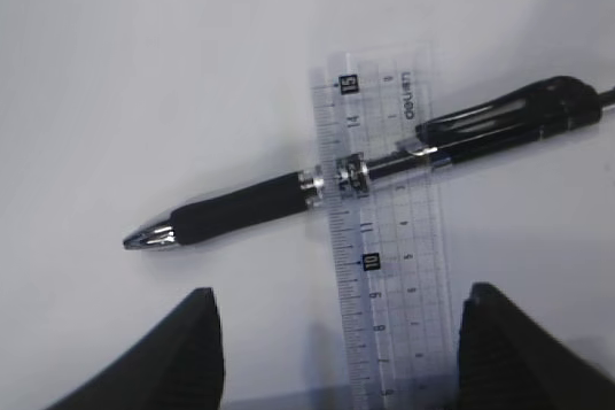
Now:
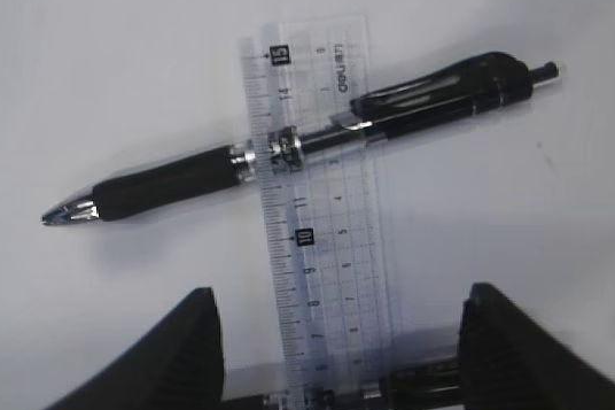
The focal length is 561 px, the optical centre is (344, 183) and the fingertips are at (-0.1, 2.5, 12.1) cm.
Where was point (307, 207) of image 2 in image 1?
[373, 232]
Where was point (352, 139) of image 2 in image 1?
[418, 165]
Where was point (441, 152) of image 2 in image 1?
[506, 176]
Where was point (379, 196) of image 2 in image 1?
[444, 221]
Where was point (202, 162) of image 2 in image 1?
[273, 188]
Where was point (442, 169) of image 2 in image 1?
[507, 193]
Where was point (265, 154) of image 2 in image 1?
[333, 180]
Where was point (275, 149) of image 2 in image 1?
[343, 176]
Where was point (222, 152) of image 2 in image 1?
[291, 178]
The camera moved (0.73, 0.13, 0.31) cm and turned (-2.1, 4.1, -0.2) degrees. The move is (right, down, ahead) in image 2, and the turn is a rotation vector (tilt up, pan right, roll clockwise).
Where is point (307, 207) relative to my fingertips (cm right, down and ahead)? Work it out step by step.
Match in image 1: (373, 232)
Lens distortion: small
With the camera's turn undone = (373, 232) rotated by (2.1, -4.1, 0.2) degrees = (333, 211)
Parallax in x = 333 - 307 = 26 px
Pixels from centre = 333 - 344 = -11 px
Depth = (focal length * move right - pixels from centre * move ahead) / parallax = (561 * 0.73 - (-11) * 0.31) / 26 = (409.53 - (-3.41)) / 26 = 412.94 / 26 = 15.9 cm
Right of the camera = (x - centre x) * depth / focal length = (307 - 344) * 15.9 / 561 = -1.0 cm
Down from the camera = (y - centre y) * depth / focal length = (207 - 183) * 15.9 / 561 = 0.7 cm
Offset = (right, down, depth) - fingertips = (-1.0, 0.7, 15.9) - (-0.1, 2.5, 12.1) = (-0.9, -1.8, 3.8) cm
Between the fingers? no
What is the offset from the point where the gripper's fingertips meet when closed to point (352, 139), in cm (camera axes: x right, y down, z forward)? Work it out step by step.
Match in image 1: (418, 165)
Lens distortion: small
With the camera's turn undone = (418, 165) rotated by (2.1, -4.1, 0.2) degrees = (378, 145)
Parallax in x = 378 - 352 = 26 px
Pixels from centre = 378 - 344 = 34 px
Depth = (focal length * move right - pixels from centre * move ahead) / parallax = (561 * 0.73 - 34 * 0.31) / 26 = (409.53 - 10.54) / 26 = 398.99 / 26 = 15.3 cm
Right of the camera = (x - centre x) * depth / focal length = (352 - 344) * 15.3 / 561 = 0.2 cm
Down from the camera = (y - centre y) * depth / focal length = (139 - 183) * 15.3 / 561 = -1.2 cm
Offset = (right, down, depth) - fingertips = (0.2, -1.2, 15.3) - (-0.1, 2.5, 12.1) = (0.3, -3.7, 3.2) cm
Between the fingers? no
